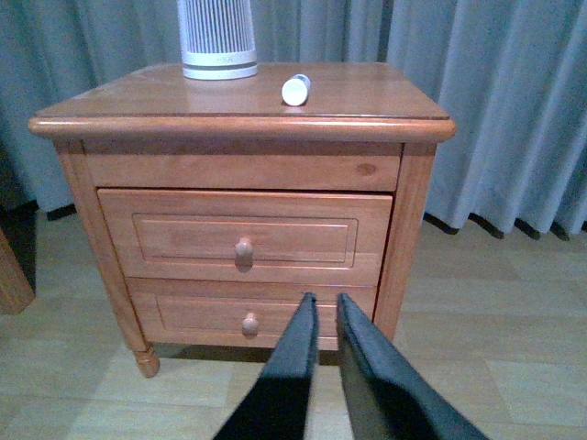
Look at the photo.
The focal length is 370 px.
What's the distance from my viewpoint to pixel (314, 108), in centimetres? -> About 41.4cm
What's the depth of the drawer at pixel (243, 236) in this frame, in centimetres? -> About 48.5cm
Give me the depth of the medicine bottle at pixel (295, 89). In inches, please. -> About 16.3in
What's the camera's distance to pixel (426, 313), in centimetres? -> About 82.2cm
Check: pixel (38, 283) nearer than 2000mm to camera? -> Yes
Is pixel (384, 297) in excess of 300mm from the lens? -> Yes
